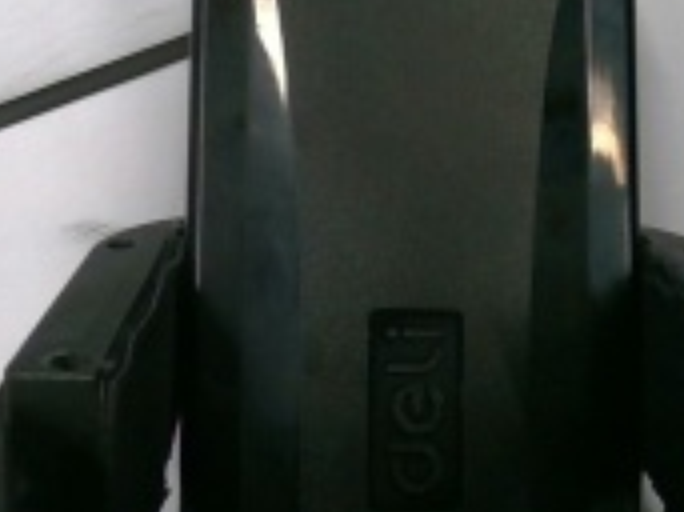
Tell me if the flat black box at <410, 238> is beyond 10 centimeters from the camera.
A. Yes
B. No
Answer: B
Can you see whether pixel <386, 226> or pixel <22, 326> is farther from the camera?
A. pixel <386, 226>
B. pixel <22, 326>
Answer: B
Distance of the flat black box at <410, 238> relative to pixel <190, 462>?
A. 3 centimeters
B. 13 centimeters
C. 6 centimeters
D. 1 centimeter
Answer: A
From the camera's point of view, is pixel <518, 494> more than 10 centimeters away?
A. No
B. Yes
Answer: A
I need the actual distance from pixel <214, 206> to pixel <258, 430>, not the on-screen one. Round it.
Answer: 2 centimeters
How far does pixel <422, 250> lie from the point of view of this shot?
A. 12 centimeters
B. 18 centimeters
C. 8 centimeters
D. 6 centimeters
Answer: C
Pixel <190, 462> is how far from the camera?
A. 53 centimeters
B. 28 centimeters
C. 15 centimeters
D. 8 centimeters
Answer: D
